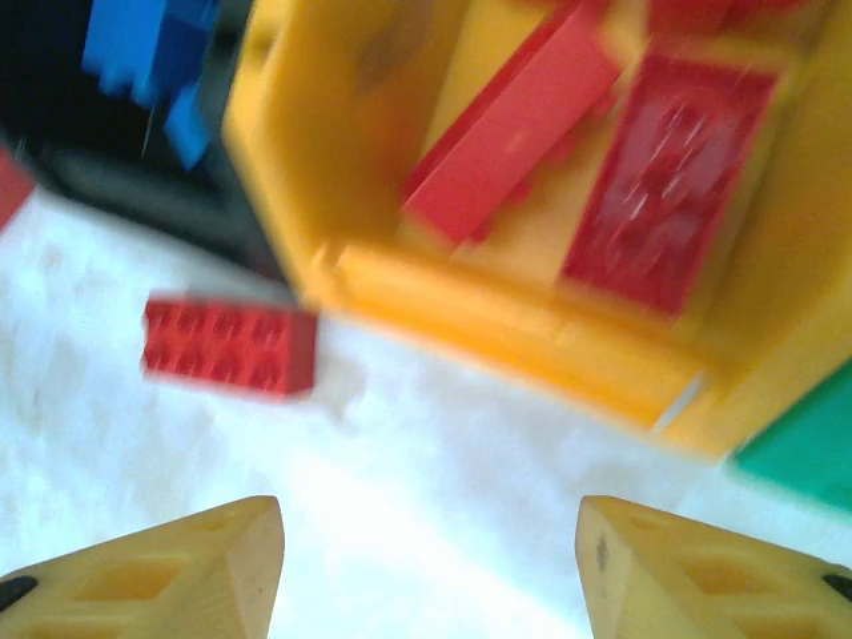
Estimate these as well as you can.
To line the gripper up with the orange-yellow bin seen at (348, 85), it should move 0.02 m left and 0.07 m up.
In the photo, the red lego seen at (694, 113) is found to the right of the gripper.
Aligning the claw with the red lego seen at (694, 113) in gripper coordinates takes 0.07 m right and 0.06 m up.
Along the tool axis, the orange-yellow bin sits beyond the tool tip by 0.07 m.
